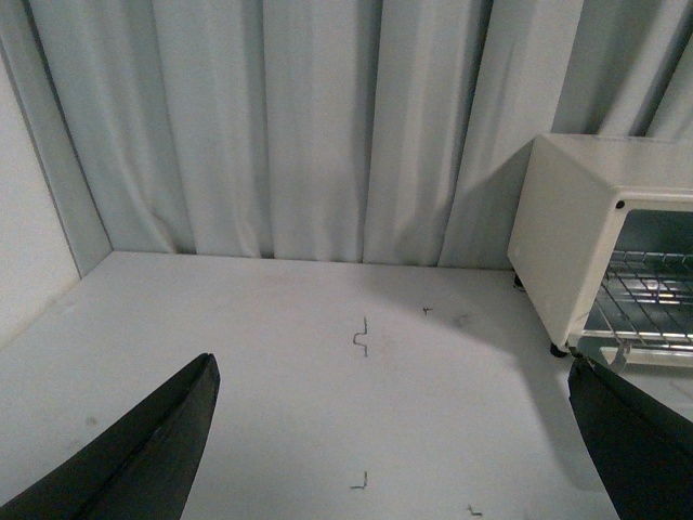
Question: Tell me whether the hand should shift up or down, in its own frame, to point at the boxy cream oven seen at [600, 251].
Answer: down

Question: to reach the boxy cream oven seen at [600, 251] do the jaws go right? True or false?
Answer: true

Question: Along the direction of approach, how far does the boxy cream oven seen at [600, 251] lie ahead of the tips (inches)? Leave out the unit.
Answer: 10.4

